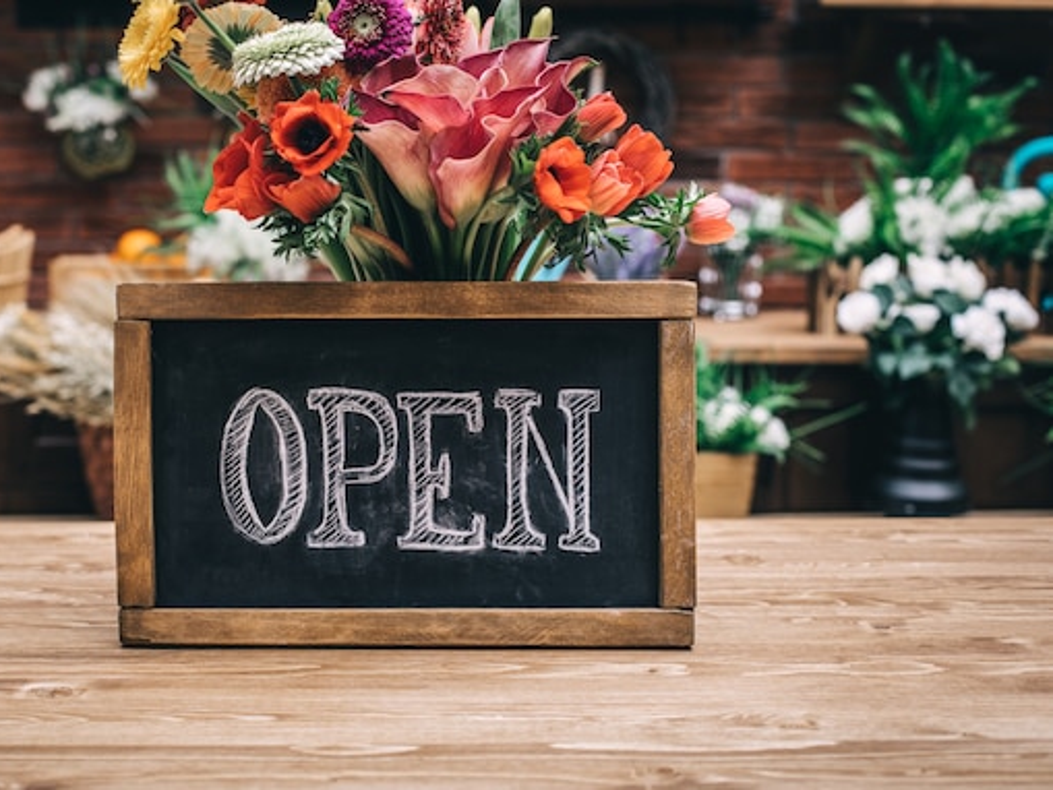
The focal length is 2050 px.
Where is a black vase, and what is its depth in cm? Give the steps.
Position in the image: (921, 456)
Opposite edges: (919, 381), (921, 513)
Size in pixels = √((921 - 919)² + (513 - 381)²) = 132 px
Real size ≈ 20.6 cm
Distance = focal length · real size / size in pixels = 2050 · 20.6 / 132 = 319.9 cm
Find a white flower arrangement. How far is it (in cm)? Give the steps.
Position in the image: (936, 323)
Opposite edges: (845, 296), (1010, 344)
Size in pixels = √((1010 - 845)² + (344 - 296)²) = 172 px
Real size ≈ 26.4 cm
Distance = focal length · real size / size in pixels = 2050 · 26.4 / 172 = 314.7 cm
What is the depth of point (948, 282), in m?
3.122
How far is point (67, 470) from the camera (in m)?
3.482
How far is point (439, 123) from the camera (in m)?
1.789
